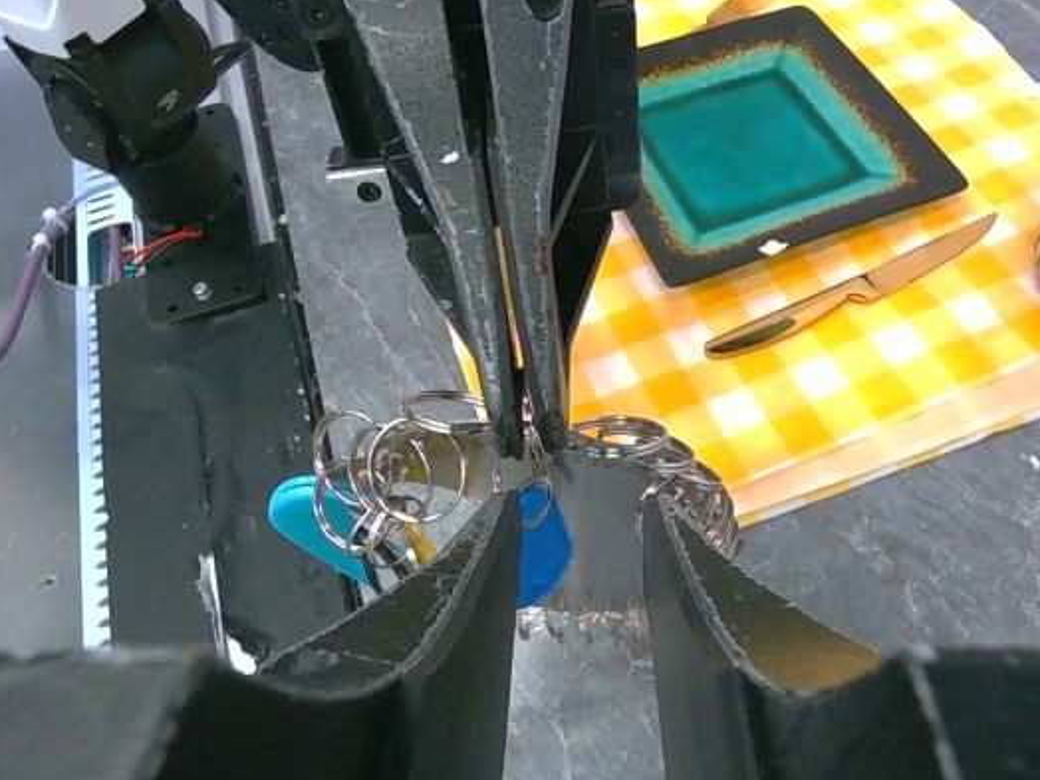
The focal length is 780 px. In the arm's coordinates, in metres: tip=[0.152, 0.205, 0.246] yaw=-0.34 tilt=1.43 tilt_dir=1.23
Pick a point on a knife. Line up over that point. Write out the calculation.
Knife: at (761, 334)
Where the gripper would land: (606, 731)
Error right in the picture ≈ 0.093 m
Error up in the picture ≈ 0.210 m
Picture right, in the arm's axes = (cos(yaw), sin(yaw)) = (cos(-0.34), sin(-0.34)) = (0.943, -0.333)
Picture up, in the arm's axes = (-sin(yaw), cos(yaw)) = (0.333, 0.943)
Move = error right * picture right + error up * picture up = 0.093 * (0.943, -0.333) + 0.210 * (0.333, 0.943) = (0.158, 0.167) m
New position = tip + move = (0.152, 0.205) + (0.158, 0.167) = (0.310, 0.372) m
Distance to move = sqrt(0.158^2 + 0.167^2) = 0.230 m
Already lined up (within 0.02 m)? 0.230 >= 0.02, so no
